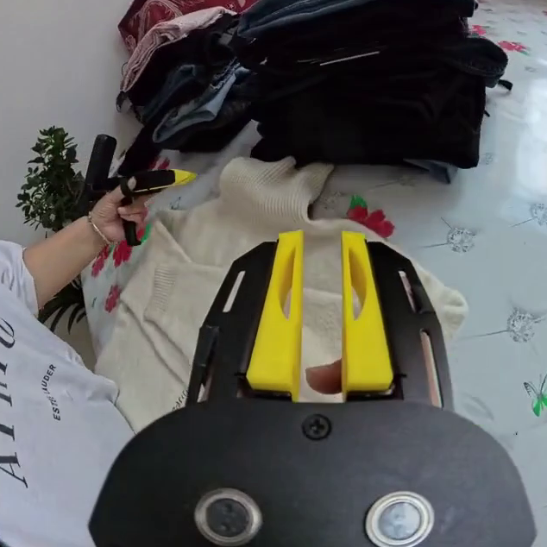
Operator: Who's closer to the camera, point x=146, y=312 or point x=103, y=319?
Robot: Point x=146, y=312 is closest.
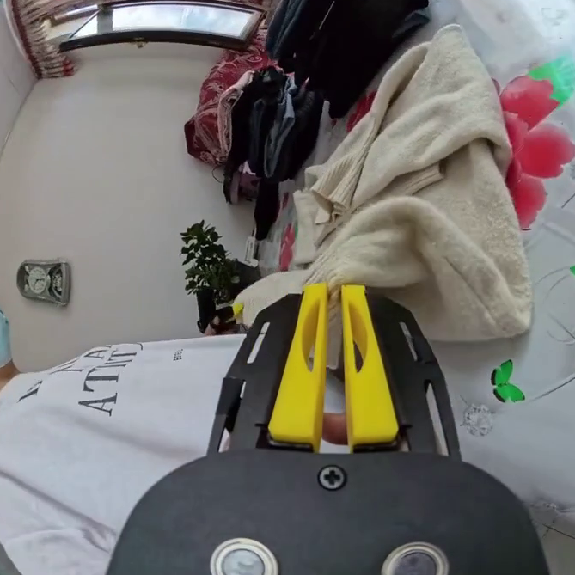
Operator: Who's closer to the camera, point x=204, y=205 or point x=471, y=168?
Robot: Point x=471, y=168 is closest.
